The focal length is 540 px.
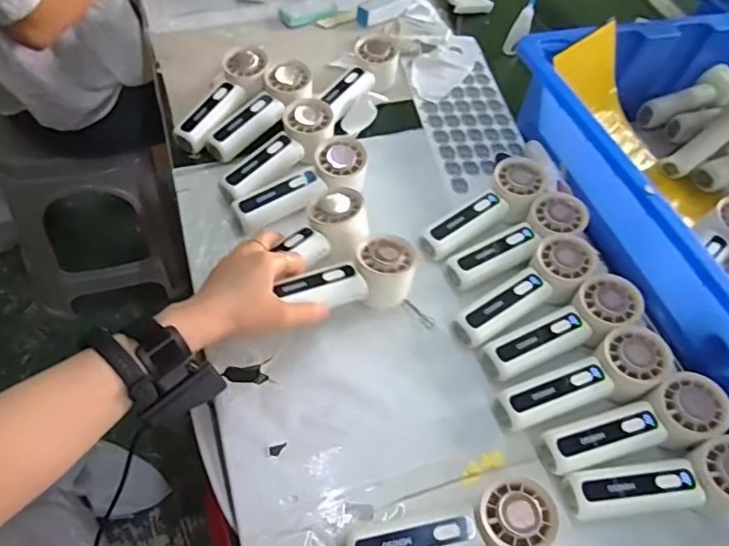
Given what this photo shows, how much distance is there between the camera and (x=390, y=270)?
0.497 m

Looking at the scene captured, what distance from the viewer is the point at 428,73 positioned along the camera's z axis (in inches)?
31.66

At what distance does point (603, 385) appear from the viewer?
0.493 metres

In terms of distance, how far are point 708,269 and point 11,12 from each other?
0.858 metres

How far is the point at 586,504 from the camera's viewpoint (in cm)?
43.7

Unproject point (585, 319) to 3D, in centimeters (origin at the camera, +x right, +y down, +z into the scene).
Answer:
(21.1, 4.6, 52.9)

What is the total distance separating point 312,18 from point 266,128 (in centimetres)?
29.8

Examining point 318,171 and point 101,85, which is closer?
point 318,171

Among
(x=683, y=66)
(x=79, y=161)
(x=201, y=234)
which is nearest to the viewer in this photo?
(x=201, y=234)

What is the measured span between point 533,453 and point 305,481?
0.205m

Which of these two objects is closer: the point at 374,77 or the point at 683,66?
the point at 374,77

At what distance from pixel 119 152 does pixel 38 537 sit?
0.722 metres

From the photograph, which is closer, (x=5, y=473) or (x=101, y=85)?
(x=5, y=473)

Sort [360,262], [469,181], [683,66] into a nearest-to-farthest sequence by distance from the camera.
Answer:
[360,262] < [469,181] < [683,66]

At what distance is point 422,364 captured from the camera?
1.648ft

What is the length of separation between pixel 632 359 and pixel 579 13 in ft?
2.650

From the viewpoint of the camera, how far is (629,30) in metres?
0.761

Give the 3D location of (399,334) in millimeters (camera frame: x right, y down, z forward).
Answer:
(33, 60, 516)

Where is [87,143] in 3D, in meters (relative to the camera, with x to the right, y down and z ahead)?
(-0.534, -0.248, 1.015)

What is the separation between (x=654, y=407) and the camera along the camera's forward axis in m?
0.478

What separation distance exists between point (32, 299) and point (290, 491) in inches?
44.83

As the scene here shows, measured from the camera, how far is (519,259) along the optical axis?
576 millimetres

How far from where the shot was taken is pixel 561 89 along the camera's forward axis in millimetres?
659
